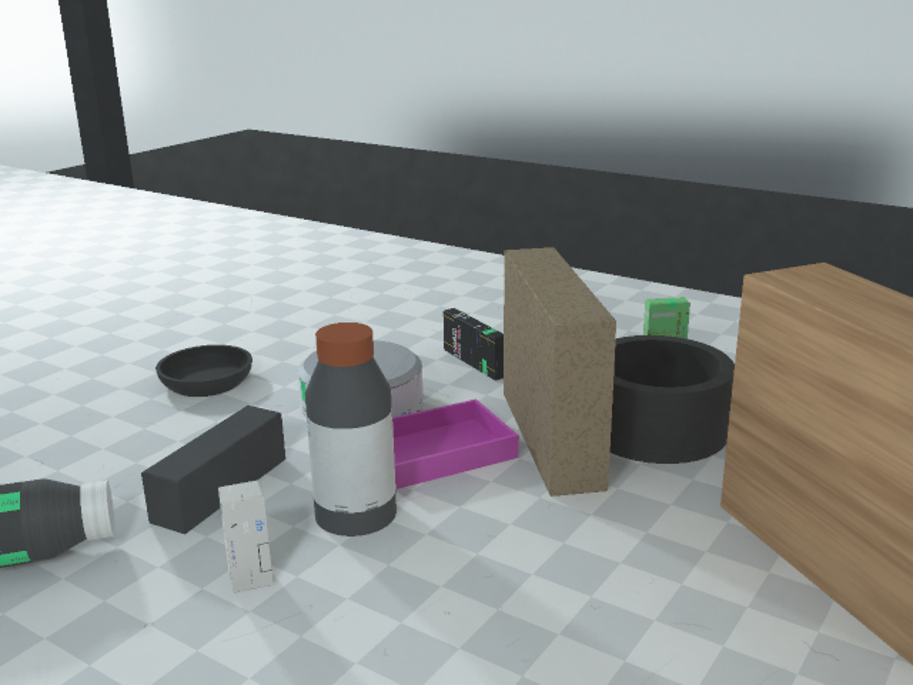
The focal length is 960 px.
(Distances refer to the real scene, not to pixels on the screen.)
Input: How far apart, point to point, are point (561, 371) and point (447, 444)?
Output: 11.8 cm.
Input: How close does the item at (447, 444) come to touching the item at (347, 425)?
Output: 0.9 cm.
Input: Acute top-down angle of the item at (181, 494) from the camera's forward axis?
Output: 27°.
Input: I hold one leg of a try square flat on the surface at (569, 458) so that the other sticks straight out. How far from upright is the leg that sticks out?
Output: 90°.
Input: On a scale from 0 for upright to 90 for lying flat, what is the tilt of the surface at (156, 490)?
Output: 0°.
